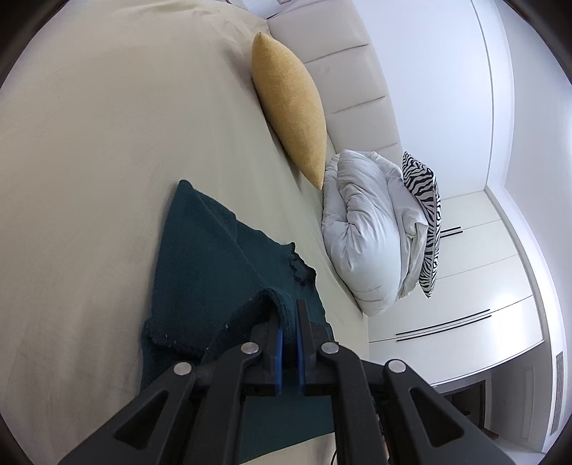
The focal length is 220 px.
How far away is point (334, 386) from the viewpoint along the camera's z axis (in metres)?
0.06

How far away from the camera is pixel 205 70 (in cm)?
24.1

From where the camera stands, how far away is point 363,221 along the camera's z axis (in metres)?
0.62

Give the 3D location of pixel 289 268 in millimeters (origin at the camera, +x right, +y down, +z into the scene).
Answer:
(5, 38, 369)

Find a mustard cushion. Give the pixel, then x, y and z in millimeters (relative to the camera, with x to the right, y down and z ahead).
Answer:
(290,107), at (8, -294, 399)

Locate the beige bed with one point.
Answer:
(107, 143)

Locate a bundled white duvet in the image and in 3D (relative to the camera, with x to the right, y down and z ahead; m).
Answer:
(365, 229), at (0.229, -0.049, 0.608)

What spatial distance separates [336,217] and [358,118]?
43.53 inches

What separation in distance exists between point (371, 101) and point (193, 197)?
159.6cm

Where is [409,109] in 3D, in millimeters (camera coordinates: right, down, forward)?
(1037, -1153, 1365)

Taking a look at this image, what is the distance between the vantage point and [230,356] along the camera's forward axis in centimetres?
7.2

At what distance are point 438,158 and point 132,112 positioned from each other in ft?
7.78

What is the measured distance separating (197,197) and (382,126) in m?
1.67

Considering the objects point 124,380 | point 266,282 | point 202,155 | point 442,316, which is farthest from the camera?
point 442,316

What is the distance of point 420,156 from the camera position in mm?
1692

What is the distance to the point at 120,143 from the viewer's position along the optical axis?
0.408 ft

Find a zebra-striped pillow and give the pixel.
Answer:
[427, 222]

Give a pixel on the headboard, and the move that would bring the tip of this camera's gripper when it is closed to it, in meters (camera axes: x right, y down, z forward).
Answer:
(343, 82), offset (0.391, -1.148, 1.017)

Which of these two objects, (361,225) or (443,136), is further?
(443,136)

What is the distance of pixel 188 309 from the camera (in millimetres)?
159

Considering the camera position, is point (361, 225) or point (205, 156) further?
point (361, 225)

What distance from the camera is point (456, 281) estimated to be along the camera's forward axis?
157.3cm
